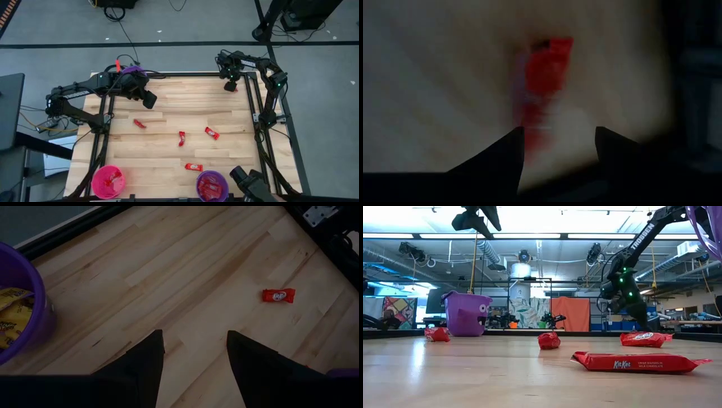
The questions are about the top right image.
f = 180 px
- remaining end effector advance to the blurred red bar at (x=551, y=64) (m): 0.013
